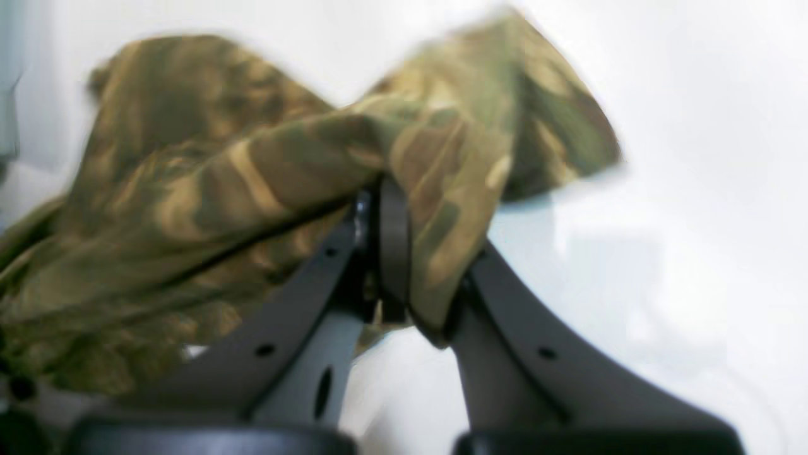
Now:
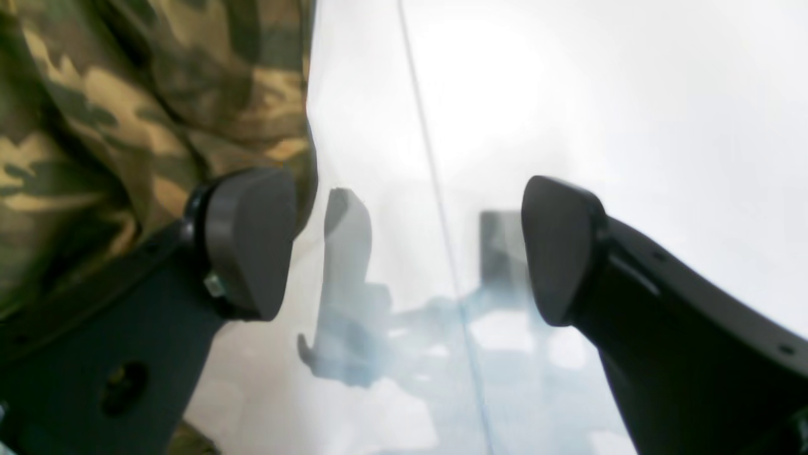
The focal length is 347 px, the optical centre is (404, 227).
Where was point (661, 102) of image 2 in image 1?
[586, 52]
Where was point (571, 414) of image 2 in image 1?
[549, 261]
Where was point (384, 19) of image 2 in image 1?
[419, 23]
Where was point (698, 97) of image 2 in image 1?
[608, 46]
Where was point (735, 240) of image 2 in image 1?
[639, 132]
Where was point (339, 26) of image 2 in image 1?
[393, 30]
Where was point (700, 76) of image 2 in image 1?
[607, 34]
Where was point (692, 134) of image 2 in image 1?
[606, 70]
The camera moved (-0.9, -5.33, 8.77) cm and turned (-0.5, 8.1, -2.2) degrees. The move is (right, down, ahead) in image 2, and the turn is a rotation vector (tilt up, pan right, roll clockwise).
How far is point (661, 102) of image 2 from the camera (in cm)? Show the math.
Same point in image 1: (586, 52)
Lens distortion: small
Corrected for the turn = (586, 52) rotated by (0.5, -8.1, 2.2) degrees = (534, 65)
Parallax in x = 534 - 661 = -127 px
Pixels from centre = 534 - 404 = 130 px
Depth = (focal length · move right - pixels from centre · move ahead) / parallax = (347 · (-0.9) - 130 · 8.77) / (-127) = (-312.3 - 1140.1) / (-127) = -1452.4 / (-127) = 11.4 cm
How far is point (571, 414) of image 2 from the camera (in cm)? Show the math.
Same point in image 1: (549, 261)
Lens distortion: small
Corrected for the turn = (549, 261) rotated by (0.5, -8.1, 2.2) degrees = (493, 261)
Parallax in y = 261 - 414 = -153 px
Pixels from centre = 261 - 227 = 34 px
Depth = (focal length · move down - pixels from centre · move ahead) / parallax = (347 · (-5.33) - 34 · 8.77) / (-153) = (-1849.51 - 298.18) / (-153) = -2147.69 / (-153) = 14.0 cm
